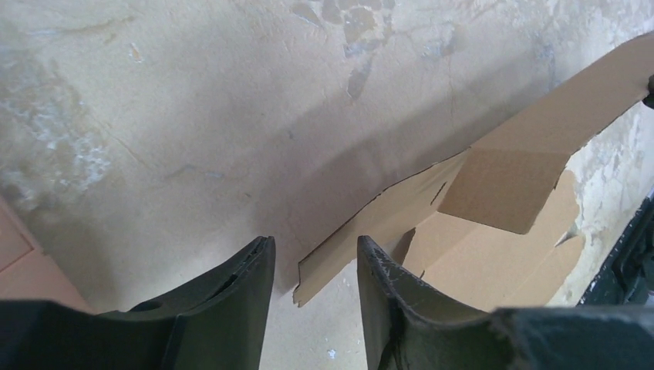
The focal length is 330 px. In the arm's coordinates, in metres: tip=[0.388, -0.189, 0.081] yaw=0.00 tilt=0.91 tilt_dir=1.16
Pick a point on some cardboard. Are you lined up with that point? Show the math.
Cardboard: pixel (491, 185)
Going straight down, the gripper lands at: (270, 226)
Error right in the picture ≈ 0.080 m
Error up in the picture ≈ 0.026 m
Picture right, in the arm's axes = (cos(yaw), sin(yaw)) = (cos(0.00), sin(0.00)) = (1.000, 0.000)
Picture up, in the arm's axes = (-sin(yaw), cos(yaw)) = (0.000, 1.000)
Move = error right * picture right + error up * picture up = 0.080 * (1.000, 0.000) + 0.026 * (0.000, 1.000) = (0.080, 0.026) m
New position = tip + move = (0.388, -0.189) + (0.080, 0.026) = (0.468, -0.163) m
Length of the move = sqrt(0.080^2 + 0.026^2) = 0.084 m
Lined up (within 0.02 m)? 0.084 >= 0.02, so no
